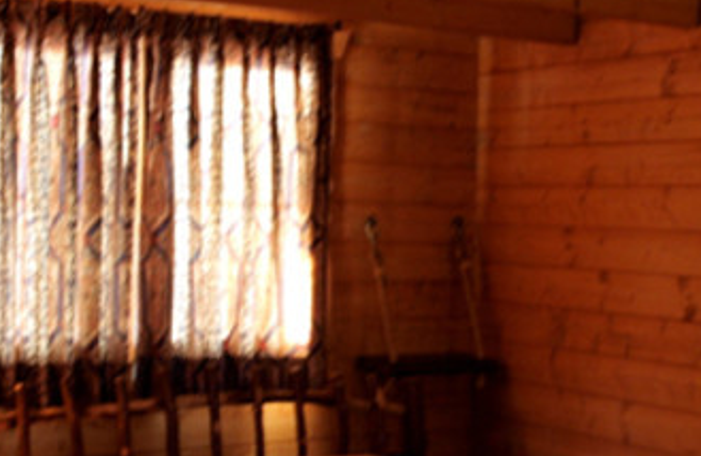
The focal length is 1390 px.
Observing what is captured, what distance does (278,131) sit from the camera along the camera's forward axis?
15.9 ft

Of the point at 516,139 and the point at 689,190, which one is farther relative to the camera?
the point at 516,139

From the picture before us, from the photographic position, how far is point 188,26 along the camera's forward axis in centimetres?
468

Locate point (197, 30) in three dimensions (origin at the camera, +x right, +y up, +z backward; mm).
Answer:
(-500, 648, -4688)

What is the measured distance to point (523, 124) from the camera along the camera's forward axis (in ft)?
17.2

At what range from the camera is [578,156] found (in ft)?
16.3

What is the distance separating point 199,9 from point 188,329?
106 centimetres

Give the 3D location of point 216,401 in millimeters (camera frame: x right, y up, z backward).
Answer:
(-447, -583, -4689)

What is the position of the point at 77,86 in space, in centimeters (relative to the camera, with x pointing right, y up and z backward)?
(-85, 44, -449)

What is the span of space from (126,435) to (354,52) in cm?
162

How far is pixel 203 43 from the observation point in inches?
185

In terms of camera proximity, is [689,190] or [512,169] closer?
[689,190]

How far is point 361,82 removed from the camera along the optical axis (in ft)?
16.8

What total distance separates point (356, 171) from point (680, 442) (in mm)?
1557

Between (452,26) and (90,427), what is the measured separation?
1.81 meters

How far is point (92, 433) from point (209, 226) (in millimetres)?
778

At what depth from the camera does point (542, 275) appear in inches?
201

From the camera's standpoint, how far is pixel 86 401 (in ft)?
14.8

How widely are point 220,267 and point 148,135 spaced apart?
1.67ft

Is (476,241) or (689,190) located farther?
(476,241)

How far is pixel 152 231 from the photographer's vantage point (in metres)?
4.60
